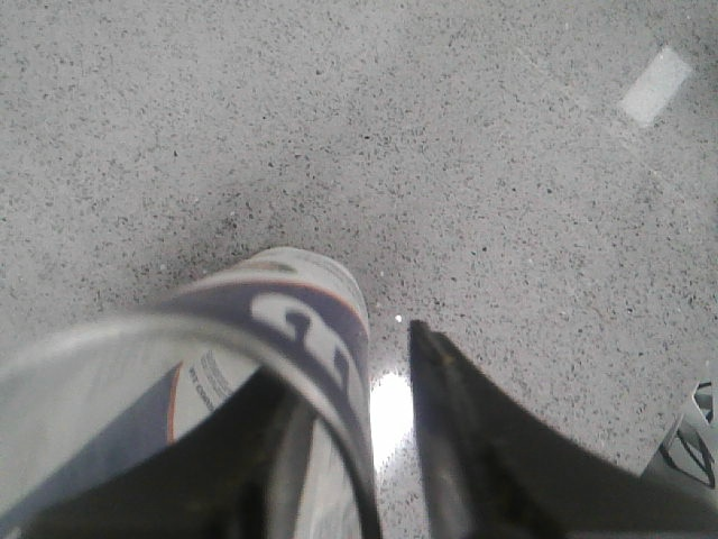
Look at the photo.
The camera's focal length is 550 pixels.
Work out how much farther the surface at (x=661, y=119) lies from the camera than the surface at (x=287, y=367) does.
It's 23.0 cm deeper.
